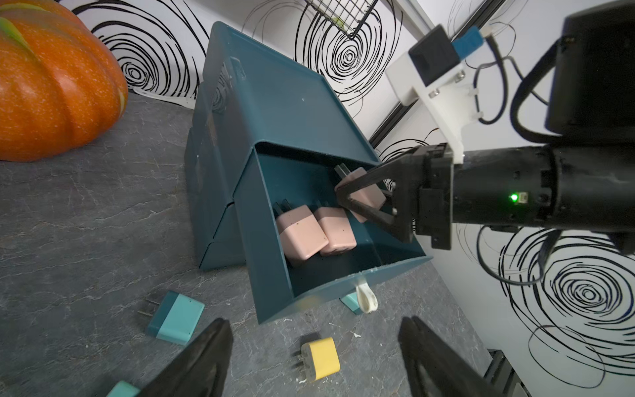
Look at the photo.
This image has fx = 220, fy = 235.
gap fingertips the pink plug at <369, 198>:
14.9 centimeters
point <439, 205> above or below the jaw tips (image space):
above
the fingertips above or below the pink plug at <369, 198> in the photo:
below
